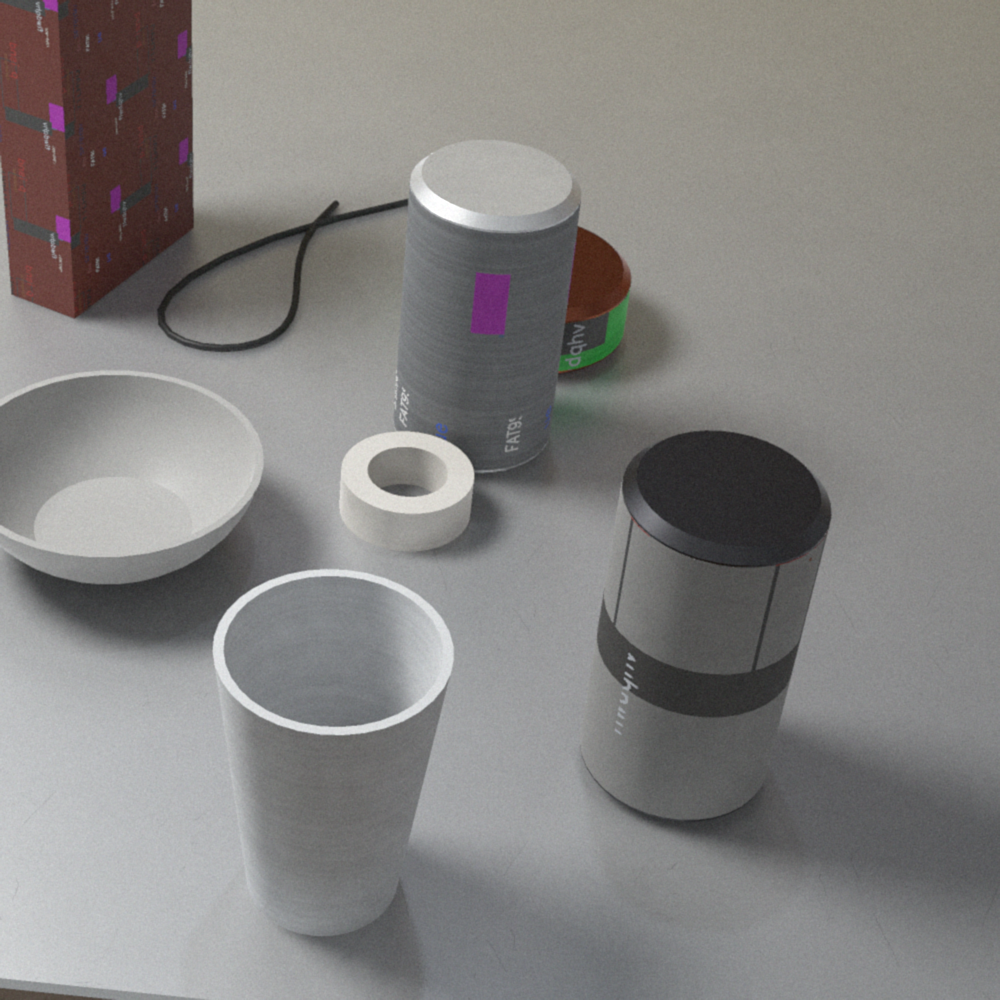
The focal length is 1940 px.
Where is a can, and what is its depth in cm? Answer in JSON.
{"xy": [701, 622], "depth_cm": 59.7}
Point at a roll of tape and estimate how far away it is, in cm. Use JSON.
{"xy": [402, 513], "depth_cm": 74.3}
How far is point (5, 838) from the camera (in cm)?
62.6
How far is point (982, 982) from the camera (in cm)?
61.6
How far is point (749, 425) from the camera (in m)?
0.841
